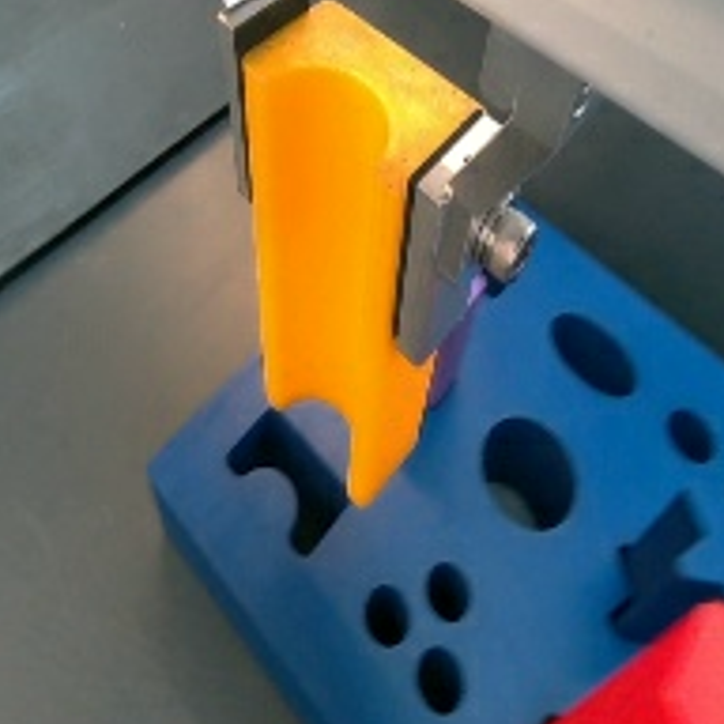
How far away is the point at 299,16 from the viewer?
0.138 meters

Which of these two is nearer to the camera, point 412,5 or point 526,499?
point 526,499

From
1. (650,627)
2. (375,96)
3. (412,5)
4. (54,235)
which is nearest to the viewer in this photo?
(375,96)

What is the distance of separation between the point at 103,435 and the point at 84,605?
0.228 ft

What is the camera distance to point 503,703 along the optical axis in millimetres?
225

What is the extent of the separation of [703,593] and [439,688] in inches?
4.11

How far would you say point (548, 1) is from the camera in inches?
2.88

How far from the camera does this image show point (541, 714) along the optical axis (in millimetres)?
225

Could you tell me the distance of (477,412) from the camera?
0.922 feet

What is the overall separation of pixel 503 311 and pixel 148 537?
0.656 ft

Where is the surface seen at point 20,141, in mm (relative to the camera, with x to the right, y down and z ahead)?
(-210, -102, 345)

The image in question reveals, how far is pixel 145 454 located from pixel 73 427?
42mm

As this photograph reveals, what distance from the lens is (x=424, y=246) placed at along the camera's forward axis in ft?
0.378

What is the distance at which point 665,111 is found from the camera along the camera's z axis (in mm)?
70

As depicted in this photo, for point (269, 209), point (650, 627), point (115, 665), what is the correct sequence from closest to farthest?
point (269, 209), point (650, 627), point (115, 665)

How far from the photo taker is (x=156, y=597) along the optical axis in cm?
27.5

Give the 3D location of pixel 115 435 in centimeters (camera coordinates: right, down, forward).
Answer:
(-13.4, 3.0, 30.9)

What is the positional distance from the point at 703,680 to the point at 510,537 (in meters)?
0.121

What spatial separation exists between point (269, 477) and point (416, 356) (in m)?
0.135

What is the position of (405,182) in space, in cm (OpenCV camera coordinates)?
(0.8, -2.6, 11.2)

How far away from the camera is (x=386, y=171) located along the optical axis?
11.4cm

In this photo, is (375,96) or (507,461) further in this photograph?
(507,461)
